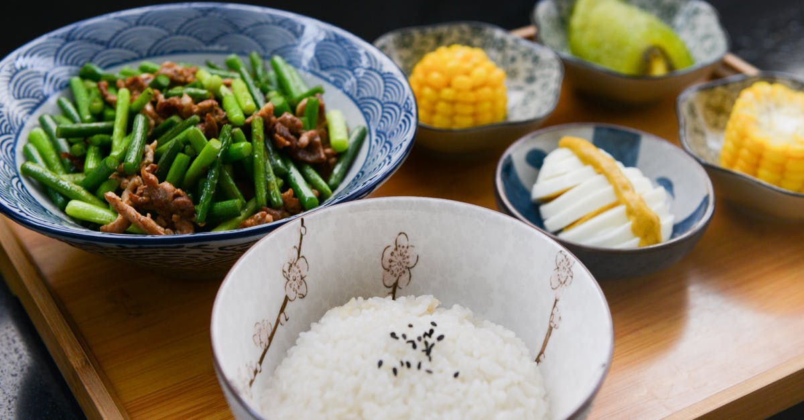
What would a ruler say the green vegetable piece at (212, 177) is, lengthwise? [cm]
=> 4.5
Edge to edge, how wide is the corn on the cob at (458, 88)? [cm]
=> 5.1
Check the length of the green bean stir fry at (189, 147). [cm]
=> 15.6
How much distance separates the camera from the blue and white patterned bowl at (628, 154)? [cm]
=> 53.2
